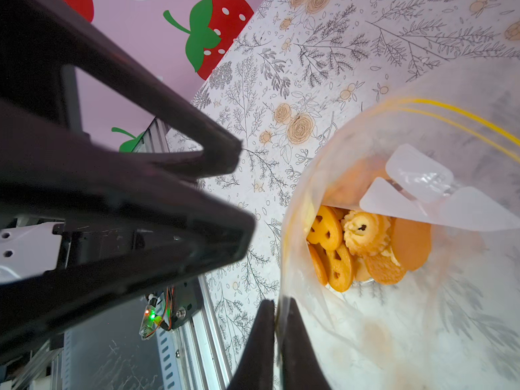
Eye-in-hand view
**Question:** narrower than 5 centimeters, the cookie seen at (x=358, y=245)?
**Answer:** Yep.

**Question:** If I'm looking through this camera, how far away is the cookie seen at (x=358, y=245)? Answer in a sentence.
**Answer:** From the viewpoint of this photo, the cookie seen at (x=358, y=245) is 17.6 centimeters away.

